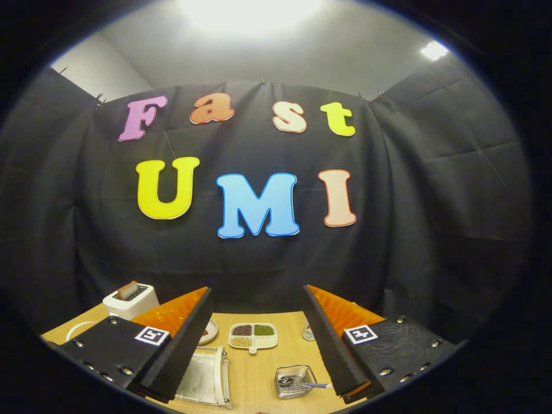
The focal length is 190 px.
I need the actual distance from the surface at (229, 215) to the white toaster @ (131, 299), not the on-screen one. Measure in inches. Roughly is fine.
Around 20 in
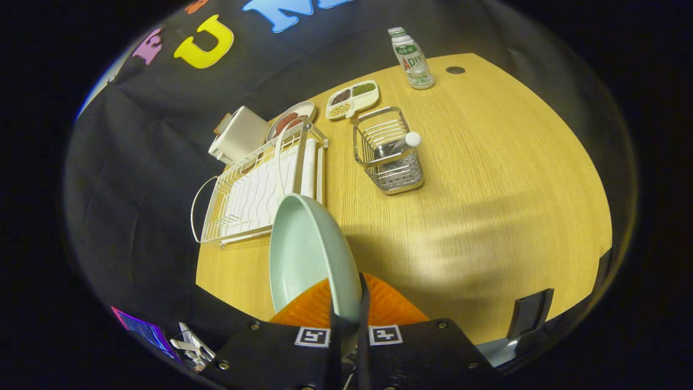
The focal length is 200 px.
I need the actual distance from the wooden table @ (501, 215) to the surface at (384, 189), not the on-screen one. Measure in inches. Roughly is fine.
Around 6 in
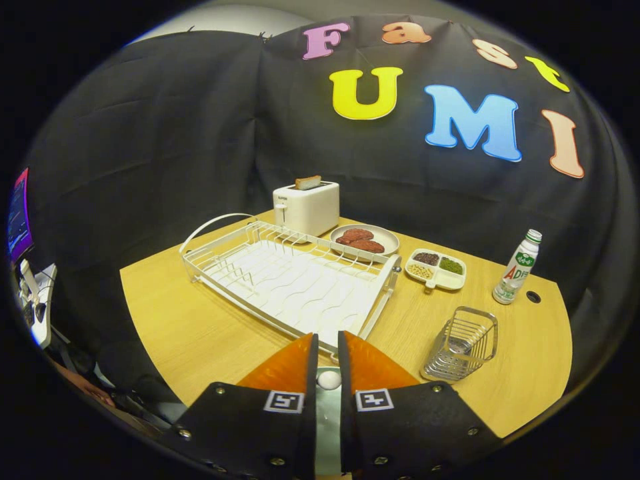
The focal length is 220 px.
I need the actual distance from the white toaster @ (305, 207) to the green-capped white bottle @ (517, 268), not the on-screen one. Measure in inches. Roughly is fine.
Around 21 in
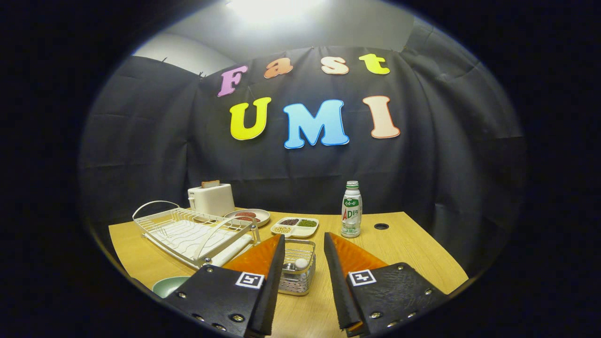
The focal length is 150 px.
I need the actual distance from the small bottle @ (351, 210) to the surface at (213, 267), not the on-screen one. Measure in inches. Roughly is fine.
Around 15 in
